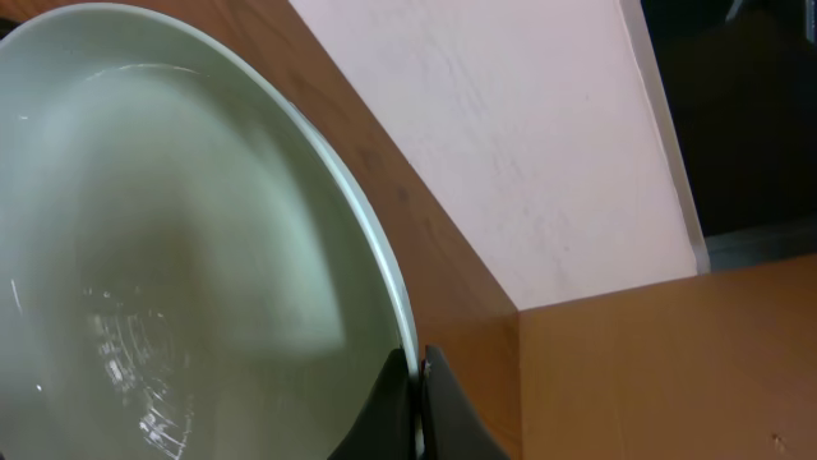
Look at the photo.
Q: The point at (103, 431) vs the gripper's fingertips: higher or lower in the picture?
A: lower
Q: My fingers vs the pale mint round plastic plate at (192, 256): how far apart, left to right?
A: 6.8 centimetres to the left
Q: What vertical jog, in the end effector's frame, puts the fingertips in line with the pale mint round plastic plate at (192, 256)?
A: 0.8 centimetres up
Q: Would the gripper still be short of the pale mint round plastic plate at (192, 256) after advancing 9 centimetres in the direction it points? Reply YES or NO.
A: NO
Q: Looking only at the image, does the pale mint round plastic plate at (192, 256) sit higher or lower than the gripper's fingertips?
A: higher
